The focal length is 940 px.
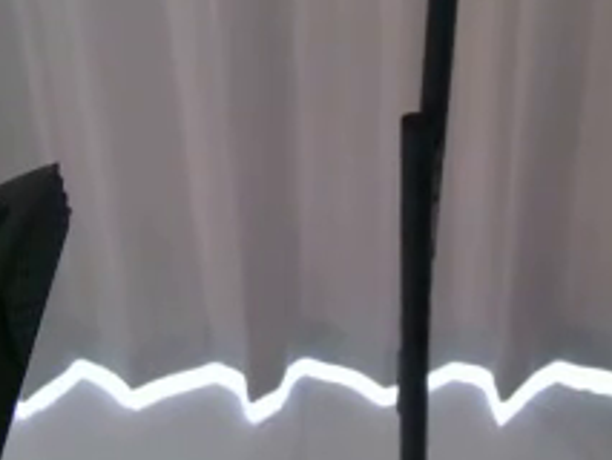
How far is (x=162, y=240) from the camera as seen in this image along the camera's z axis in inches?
56.45

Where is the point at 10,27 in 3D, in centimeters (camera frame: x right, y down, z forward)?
(-39.5, -27.1, 125.8)

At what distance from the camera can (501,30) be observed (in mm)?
1233

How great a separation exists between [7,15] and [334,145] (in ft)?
1.570

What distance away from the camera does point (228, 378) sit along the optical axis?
58.59 inches

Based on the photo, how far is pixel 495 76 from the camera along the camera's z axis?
1269 mm

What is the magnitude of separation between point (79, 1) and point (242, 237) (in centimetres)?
41.8

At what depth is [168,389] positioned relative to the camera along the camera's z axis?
57.62 inches

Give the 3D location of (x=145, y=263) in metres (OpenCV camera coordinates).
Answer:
(-0.247, 0.052, 1.457)

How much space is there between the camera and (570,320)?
149.9 centimetres

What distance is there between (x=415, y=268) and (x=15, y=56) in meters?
0.785

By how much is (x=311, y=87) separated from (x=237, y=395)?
1.625 ft

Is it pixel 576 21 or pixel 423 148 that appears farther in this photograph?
pixel 576 21

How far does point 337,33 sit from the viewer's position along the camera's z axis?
1252 mm

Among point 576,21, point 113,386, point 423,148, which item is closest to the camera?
point 423,148

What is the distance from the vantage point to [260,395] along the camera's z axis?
4.769ft

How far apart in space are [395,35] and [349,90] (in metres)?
0.101

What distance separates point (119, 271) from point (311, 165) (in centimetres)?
35.5

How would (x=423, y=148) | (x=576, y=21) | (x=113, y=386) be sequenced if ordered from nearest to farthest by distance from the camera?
(x=423, y=148) < (x=576, y=21) < (x=113, y=386)

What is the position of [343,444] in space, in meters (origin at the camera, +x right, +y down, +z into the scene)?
(0.058, 0.316, 1.369)

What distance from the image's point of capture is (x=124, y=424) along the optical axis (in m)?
1.413

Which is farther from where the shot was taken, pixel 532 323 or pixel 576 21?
pixel 532 323
